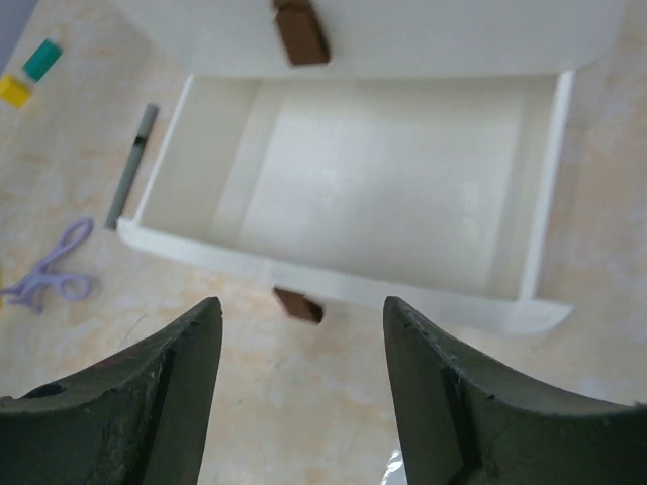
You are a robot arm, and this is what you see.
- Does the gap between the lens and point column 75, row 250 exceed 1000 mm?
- No
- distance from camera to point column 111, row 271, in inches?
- 15.2 in.
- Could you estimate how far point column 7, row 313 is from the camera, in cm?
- Around 42.6 cm.
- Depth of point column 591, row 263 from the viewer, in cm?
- That's 24.6 cm.
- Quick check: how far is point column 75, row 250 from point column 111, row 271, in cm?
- Best guess: 6.0 cm.
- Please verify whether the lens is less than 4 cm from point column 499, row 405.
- No
